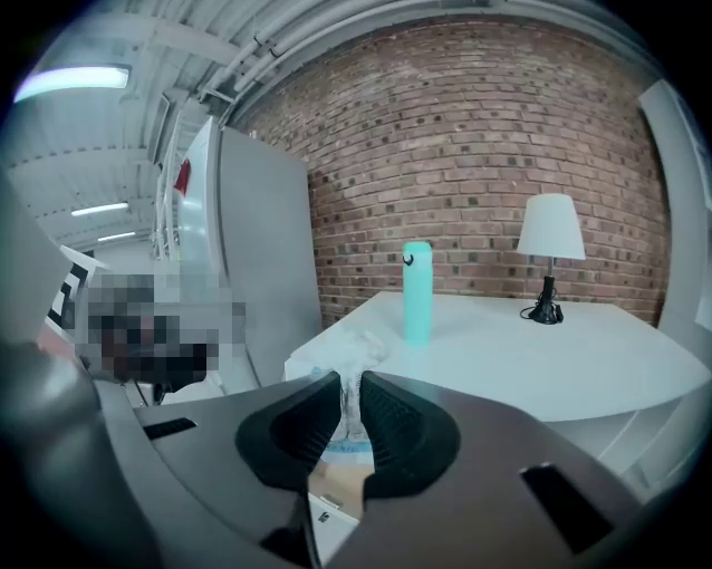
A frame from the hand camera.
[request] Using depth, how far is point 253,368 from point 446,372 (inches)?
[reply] 26.0 inches
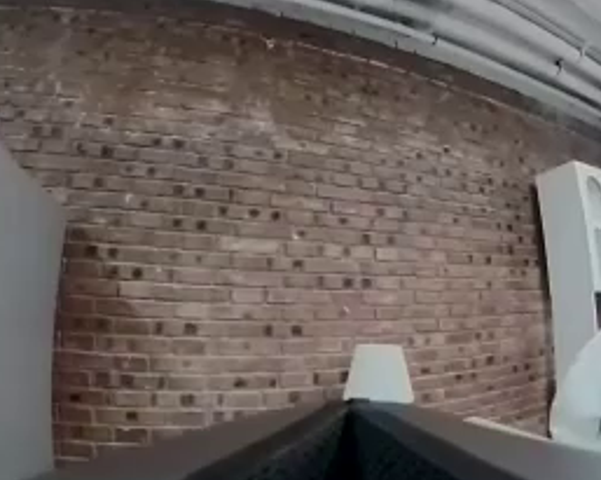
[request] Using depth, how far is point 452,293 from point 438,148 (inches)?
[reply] 27.3 inches
